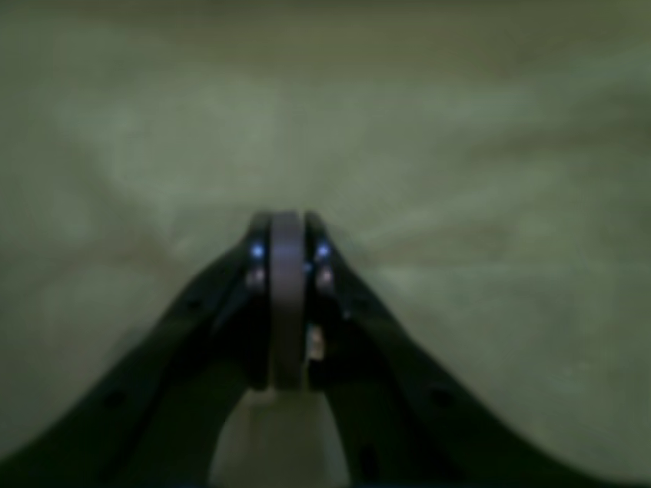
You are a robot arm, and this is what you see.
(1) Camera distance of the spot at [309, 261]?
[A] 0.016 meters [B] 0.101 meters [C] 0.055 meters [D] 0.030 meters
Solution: B
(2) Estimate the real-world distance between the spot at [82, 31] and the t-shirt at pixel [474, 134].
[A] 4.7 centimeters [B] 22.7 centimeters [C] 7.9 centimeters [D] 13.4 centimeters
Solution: D
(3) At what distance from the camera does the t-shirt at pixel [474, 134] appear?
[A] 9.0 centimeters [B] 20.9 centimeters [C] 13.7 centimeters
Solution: C
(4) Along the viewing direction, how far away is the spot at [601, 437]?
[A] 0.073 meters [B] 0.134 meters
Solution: B
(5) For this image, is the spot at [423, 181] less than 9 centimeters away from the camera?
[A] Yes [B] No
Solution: B
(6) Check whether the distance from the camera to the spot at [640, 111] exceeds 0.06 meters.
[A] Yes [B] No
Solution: A
